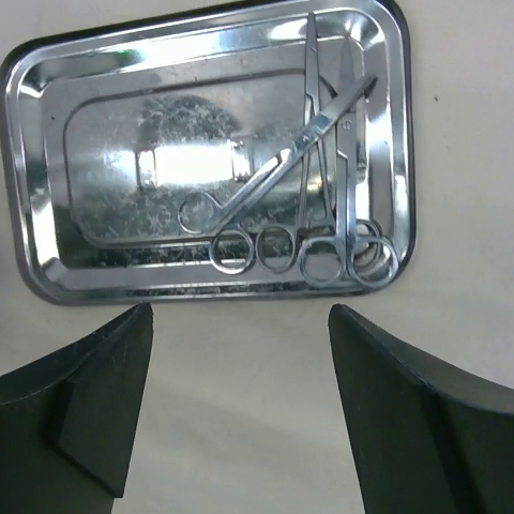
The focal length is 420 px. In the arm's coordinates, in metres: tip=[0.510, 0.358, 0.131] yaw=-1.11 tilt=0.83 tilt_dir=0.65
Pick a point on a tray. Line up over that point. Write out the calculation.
Tray: pixel (124, 118)
Spot straight below the gripper: (278, 282)
Error right in the picture ≈ -0.095 m
Error up in the picture ≈ 0.101 m
Picture right, in the arm's axes = (cos(yaw), sin(yaw)) = (cos(-1.11), sin(-1.11)) = (0.445, -0.896)
Picture up, in the arm's axes = (-sin(yaw), cos(yaw)) = (0.896, 0.445)
Move = error right × picture right + error up × picture up = -0.095 × (0.445, -0.896) + 0.101 × (0.896, 0.445) = (0.048, 0.130) m
Goal = tip + move = (0.510, 0.358) + (0.048, 0.130) = (0.558, 0.488) m
Distance to move = √(0.048² + 0.130²) = 0.139 m
Lined up already (within 0.02 m)? 0.139 ≥ 0.02, so no
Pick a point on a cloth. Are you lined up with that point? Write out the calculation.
Cloth: pixel (243, 434)
Spot straight below the gripper: (278, 282)
Error right in the picture ≈ -0.023 m
Error up in the picture ≈ -0.099 m
Picture right, in the arm's axes = (cos(yaw), sin(yaw)) = (cos(-1.11), sin(-1.11)) = (0.445, -0.896)
Picture up, in the arm's axes = (-sin(yaw), cos(yaw)) = (0.896, 0.445)
Move = error right × picture right + error up × picture up = -0.023 × (0.445, -0.896) + (-0.099) × (0.896, 0.445) = (-0.099, -0.023) m
Goal = tip + move = (0.510, 0.358) + (-0.099, -0.023) = (0.411, 0.335) m
Distance to move = √((-0.099)² + (-0.023)²) = 0.102 m
Lined up (within 0.02 m)? 0.102 ≥ 0.02, so no
